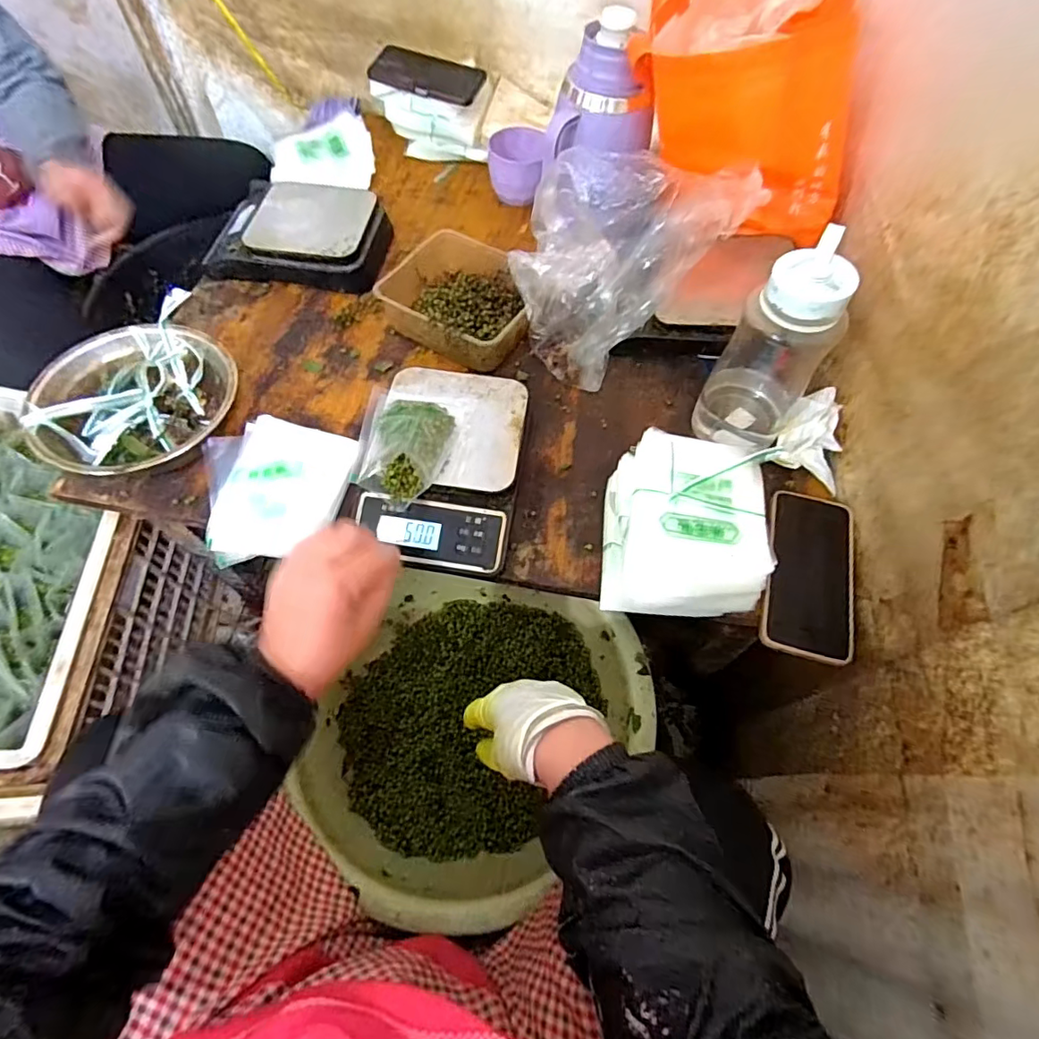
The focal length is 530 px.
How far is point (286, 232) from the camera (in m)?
0.672
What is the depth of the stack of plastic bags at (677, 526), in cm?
50.0
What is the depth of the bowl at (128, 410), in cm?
55.9
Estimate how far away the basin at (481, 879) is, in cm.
59.3
